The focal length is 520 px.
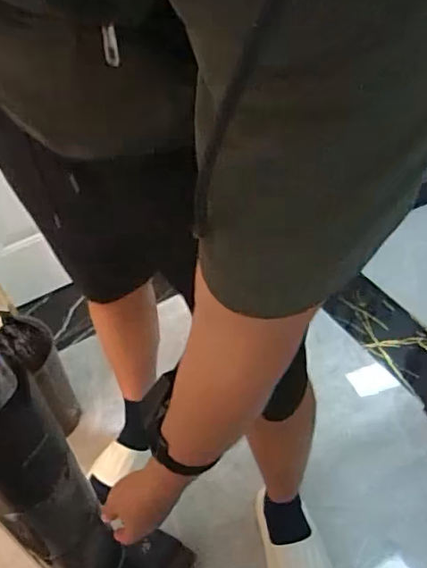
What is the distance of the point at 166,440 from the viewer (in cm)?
48.2

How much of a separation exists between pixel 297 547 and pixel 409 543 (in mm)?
262

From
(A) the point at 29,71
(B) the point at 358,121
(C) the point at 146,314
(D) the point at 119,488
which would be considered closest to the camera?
(B) the point at 358,121

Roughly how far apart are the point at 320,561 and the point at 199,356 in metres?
0.772

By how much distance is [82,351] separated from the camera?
1.423 m

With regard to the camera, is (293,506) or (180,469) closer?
(180,469)

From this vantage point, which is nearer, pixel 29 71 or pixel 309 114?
pixel 309 114

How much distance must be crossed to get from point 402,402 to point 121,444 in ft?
2.243

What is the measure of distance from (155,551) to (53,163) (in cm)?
77.9

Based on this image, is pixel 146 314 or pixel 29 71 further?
pixel 146 314

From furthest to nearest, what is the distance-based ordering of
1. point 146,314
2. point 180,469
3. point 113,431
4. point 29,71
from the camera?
1. point 113,431
2. point 146,314
3. point 180,469
4. point 29,71

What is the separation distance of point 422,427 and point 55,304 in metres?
1.046

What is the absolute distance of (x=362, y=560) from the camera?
1.010 m

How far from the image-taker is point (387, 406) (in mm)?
1249

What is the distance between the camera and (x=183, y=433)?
1.520 ft

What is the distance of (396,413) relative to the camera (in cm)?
123.1

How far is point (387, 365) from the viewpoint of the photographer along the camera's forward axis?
1.326m

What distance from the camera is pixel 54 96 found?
45.6cm

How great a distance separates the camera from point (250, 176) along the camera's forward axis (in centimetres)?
26.9

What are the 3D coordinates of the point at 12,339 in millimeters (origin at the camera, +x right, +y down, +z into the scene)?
(-406, 122, 1083)

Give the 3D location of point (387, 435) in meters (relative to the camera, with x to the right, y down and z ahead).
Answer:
(0.421, 0.368, 1.201)

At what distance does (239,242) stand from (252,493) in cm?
91.3

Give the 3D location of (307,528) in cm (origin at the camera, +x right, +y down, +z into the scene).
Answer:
(19.5, 50.7, 100.4)
